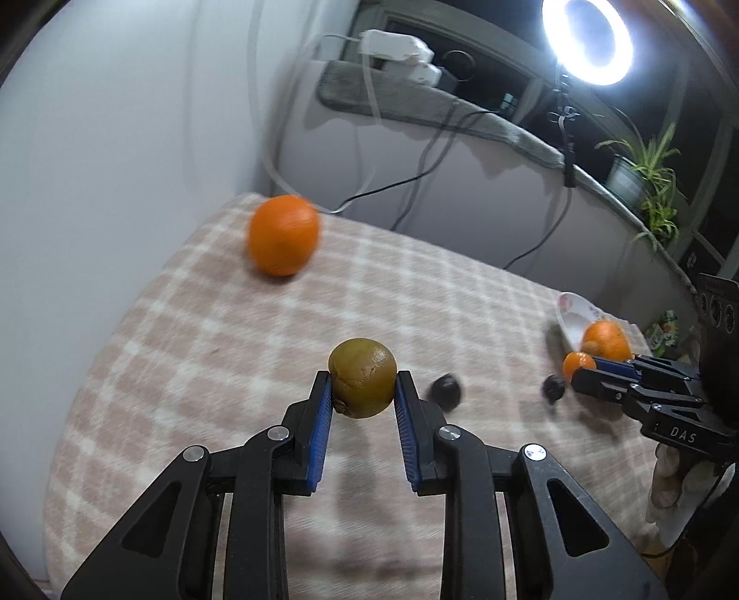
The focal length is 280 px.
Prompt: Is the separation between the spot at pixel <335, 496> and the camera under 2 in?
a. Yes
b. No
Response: b

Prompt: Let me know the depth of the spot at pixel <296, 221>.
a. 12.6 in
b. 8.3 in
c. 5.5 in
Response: b

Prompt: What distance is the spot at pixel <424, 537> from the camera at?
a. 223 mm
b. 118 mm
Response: b

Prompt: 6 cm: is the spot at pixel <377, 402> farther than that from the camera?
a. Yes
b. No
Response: a

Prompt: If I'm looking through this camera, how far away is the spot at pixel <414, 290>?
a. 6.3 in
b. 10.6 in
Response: b

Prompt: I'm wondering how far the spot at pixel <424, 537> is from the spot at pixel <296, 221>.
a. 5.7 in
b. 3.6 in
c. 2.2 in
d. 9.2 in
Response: d

